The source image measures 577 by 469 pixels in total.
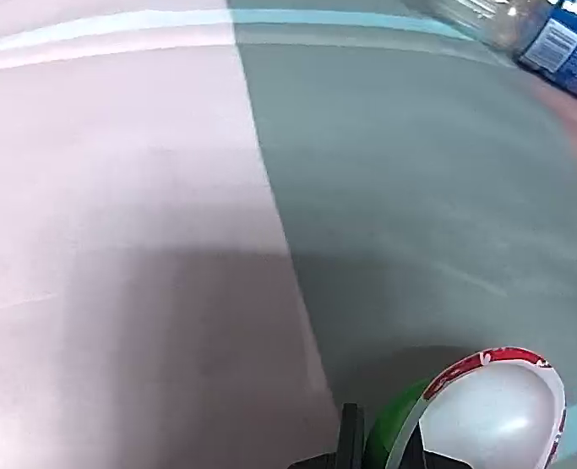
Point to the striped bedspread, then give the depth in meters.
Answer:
(93, 215), 0.157 meters

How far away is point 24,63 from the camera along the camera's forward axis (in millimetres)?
192

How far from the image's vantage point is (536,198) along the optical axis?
0.198 metres

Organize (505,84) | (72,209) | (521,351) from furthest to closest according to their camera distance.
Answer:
(505,84) > (72,209) > (521,351)

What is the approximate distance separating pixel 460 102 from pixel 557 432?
0.156 meters

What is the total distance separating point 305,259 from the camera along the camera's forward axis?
0.530 feet

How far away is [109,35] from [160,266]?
119 mm

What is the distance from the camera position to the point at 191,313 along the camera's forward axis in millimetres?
145

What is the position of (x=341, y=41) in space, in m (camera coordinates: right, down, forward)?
(0.022, -0.090, 0.230)

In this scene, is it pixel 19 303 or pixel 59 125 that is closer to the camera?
pixel 19 303

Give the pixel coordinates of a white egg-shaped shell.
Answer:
(494,426)

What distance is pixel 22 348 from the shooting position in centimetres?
13.0

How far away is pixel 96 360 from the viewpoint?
132mm

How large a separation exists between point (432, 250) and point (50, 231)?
0.126 meters

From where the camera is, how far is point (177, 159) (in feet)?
0.572

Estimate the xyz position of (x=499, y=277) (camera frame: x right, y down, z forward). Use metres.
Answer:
(0.074, 0.014, 0.171)

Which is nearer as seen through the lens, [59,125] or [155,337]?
[155,337]

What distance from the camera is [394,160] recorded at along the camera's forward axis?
0.193 m

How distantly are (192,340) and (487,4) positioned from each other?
0.215m
